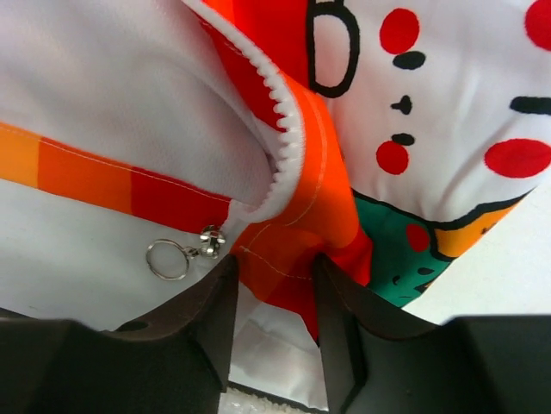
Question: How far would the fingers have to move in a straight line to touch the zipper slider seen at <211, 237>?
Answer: 3.0 cm

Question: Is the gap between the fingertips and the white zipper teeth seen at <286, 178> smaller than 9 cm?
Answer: yep

